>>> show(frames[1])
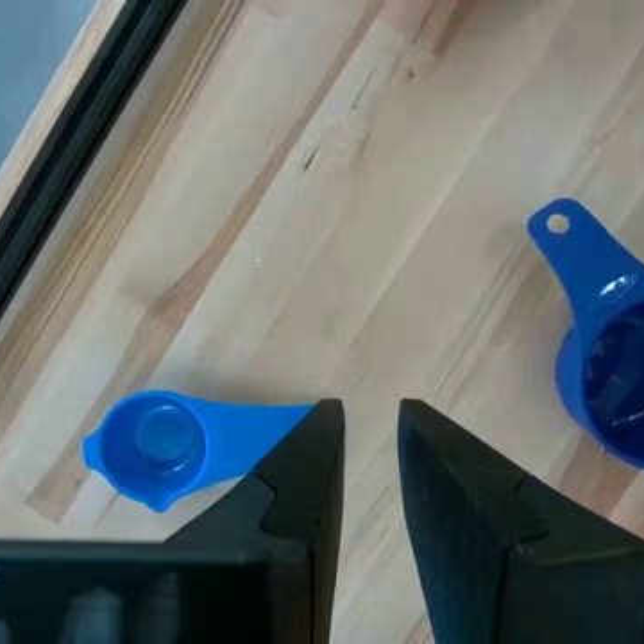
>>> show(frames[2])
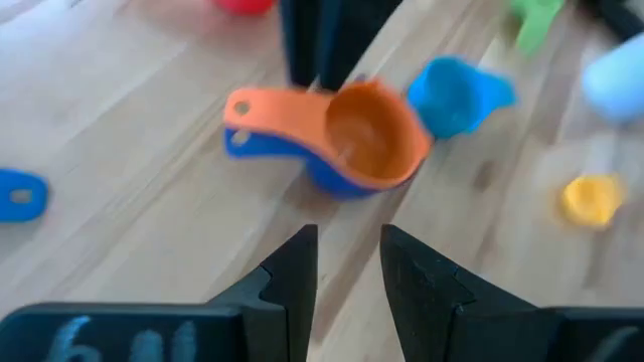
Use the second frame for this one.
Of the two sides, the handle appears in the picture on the left.
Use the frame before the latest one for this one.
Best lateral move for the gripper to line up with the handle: right.
